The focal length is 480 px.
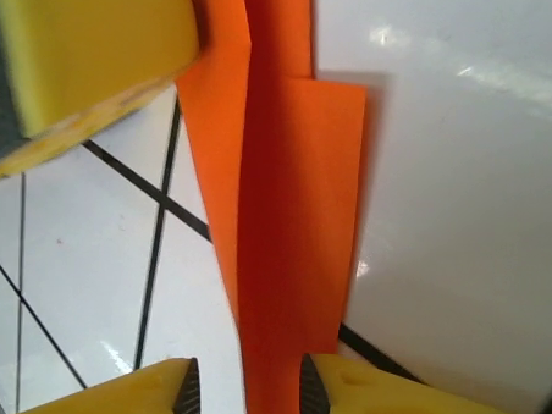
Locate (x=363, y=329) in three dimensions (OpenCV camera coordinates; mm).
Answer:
(17, 24, 96)

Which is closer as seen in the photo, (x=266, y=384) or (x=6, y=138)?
(x=6, y=138)

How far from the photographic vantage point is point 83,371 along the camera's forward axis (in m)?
0.190

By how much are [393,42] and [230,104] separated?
0.036 m

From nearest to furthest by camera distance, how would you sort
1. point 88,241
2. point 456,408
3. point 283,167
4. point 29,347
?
point 456,408, point 283,167, point 88,241, point 29,347

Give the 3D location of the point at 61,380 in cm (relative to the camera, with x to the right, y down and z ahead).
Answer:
(-9.6, 7.7, 20.8)

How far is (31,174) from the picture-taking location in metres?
0.197

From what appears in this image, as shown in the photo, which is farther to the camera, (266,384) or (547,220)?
(266,384)

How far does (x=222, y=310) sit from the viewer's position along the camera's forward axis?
12.4cm

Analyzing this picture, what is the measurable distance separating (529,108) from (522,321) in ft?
0.105

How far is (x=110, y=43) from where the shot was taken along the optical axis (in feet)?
0.283

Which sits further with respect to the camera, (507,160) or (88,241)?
(88,241)

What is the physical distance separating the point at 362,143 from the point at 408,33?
2.0 centimetres

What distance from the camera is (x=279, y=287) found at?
105 mm

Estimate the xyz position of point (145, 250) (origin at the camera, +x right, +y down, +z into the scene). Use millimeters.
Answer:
(-40, 13, 144)

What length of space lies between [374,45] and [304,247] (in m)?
0.041

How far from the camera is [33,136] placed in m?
0.081

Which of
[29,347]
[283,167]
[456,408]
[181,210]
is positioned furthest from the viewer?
[29,347]

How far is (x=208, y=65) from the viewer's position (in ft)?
0.349

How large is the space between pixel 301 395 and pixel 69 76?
77 mm

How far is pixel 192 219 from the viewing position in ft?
0.415

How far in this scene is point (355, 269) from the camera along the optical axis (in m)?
0.095

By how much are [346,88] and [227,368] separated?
7.8cm
